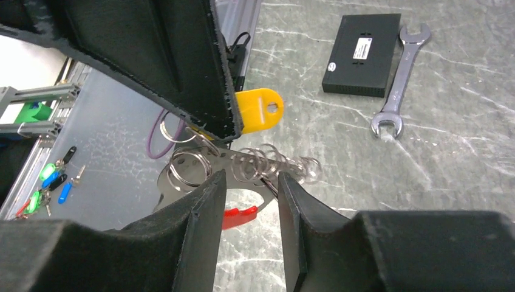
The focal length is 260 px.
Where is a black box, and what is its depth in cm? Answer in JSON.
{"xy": [356, 75], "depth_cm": 42.9}
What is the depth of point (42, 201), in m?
0.584
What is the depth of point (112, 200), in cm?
51.9
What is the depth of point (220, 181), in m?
0.129
